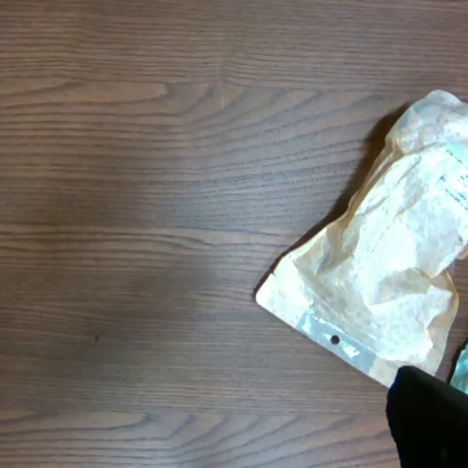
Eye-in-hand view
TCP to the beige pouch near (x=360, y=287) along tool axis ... 20.9 cm
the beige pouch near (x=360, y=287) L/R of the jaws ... right
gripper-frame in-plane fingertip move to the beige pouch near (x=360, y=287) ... 13.9 cm to the right; 11.1 cm down
